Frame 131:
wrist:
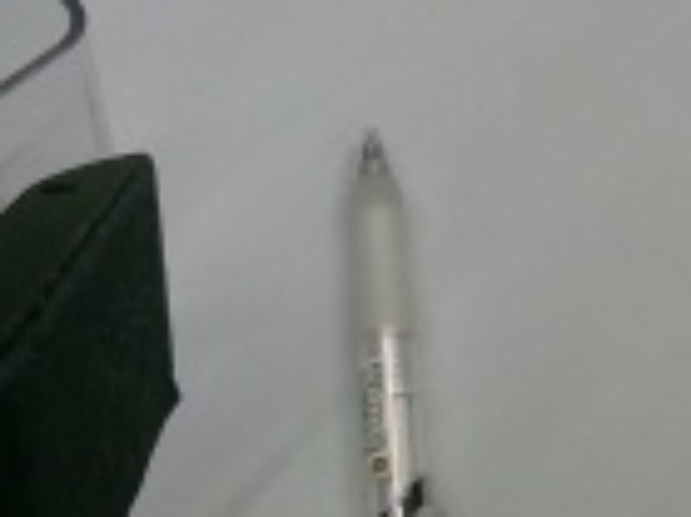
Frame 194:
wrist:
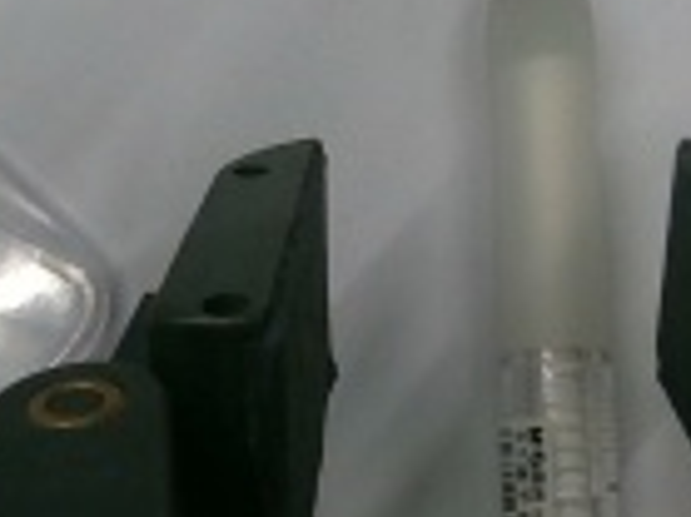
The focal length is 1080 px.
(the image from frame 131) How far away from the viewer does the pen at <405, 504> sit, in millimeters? 202
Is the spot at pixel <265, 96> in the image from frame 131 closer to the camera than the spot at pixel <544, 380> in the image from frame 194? No.
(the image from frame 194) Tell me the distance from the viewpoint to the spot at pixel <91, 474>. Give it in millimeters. 68
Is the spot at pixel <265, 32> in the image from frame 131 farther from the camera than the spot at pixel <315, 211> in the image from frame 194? Yes.
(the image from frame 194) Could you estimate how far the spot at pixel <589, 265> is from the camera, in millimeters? 111
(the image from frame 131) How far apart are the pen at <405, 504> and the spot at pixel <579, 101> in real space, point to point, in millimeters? 110
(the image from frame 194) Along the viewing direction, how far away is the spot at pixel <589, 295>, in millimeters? 110
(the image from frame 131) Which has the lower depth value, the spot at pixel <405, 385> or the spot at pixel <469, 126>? spot at pixel <405, 385>
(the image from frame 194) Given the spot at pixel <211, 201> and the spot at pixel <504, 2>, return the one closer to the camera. spot at pixel <211, 201>
